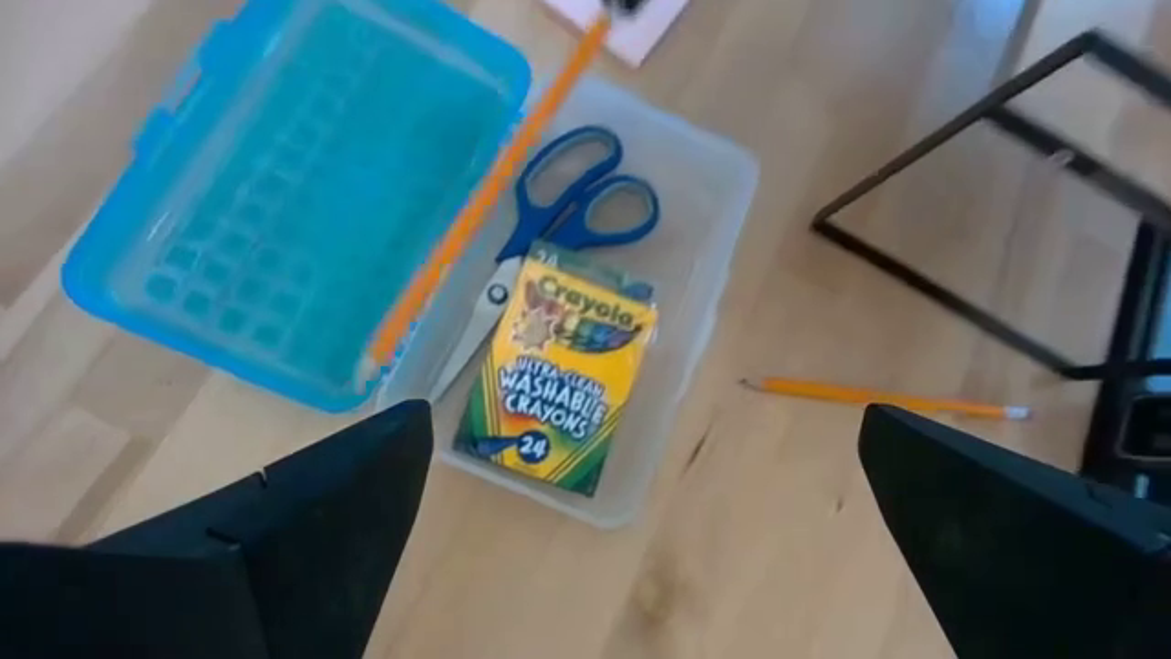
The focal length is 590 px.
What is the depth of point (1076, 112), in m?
0.225
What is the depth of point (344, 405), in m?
0.277
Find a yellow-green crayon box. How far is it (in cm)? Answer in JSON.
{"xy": [575, 330], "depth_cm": 29.0}
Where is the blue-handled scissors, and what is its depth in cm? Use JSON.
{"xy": [555, 222], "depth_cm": 33.5}
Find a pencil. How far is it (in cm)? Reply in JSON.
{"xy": [774, 385], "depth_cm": 34.3}
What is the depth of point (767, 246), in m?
0.365
